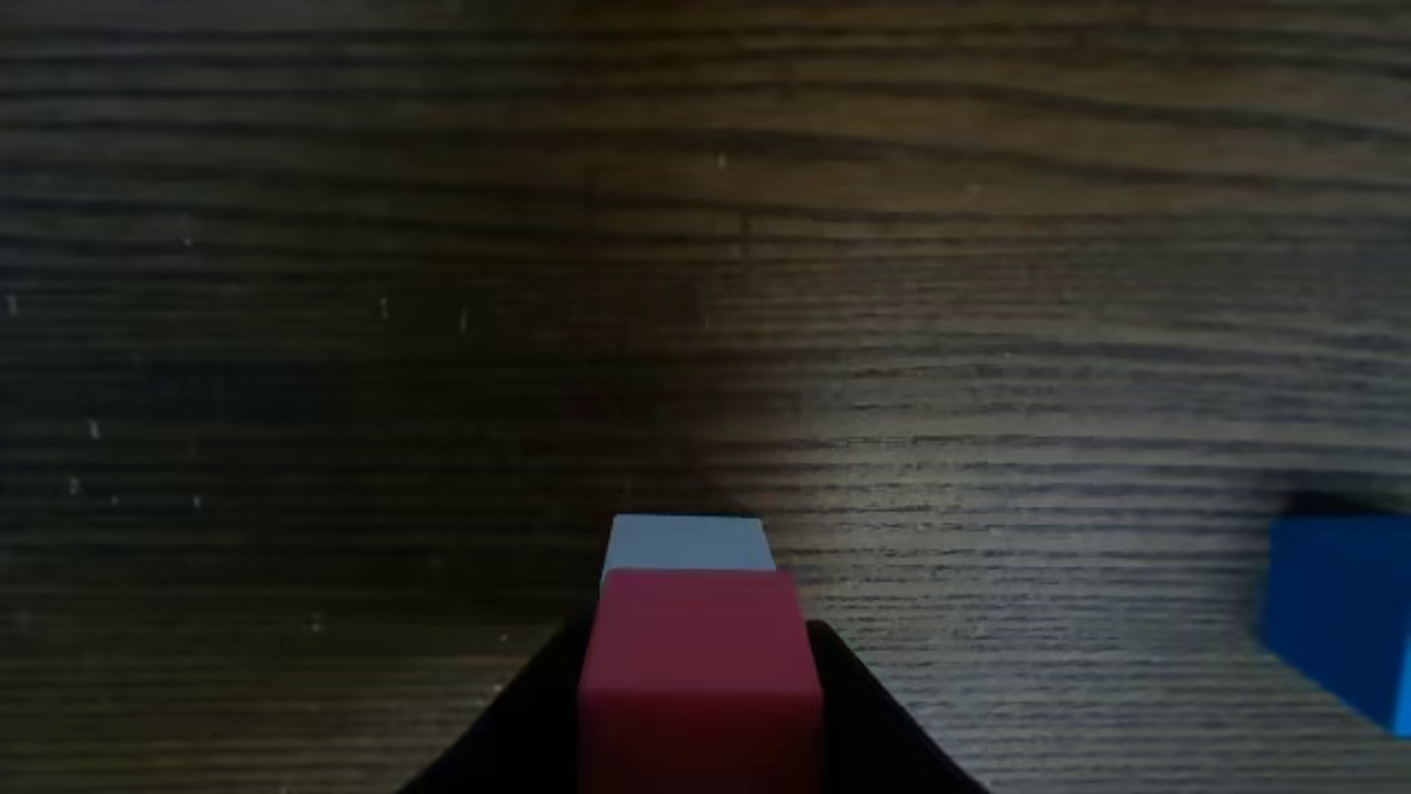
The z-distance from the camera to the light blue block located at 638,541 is eleven centimetres.
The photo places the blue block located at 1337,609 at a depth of twelve centimetres.
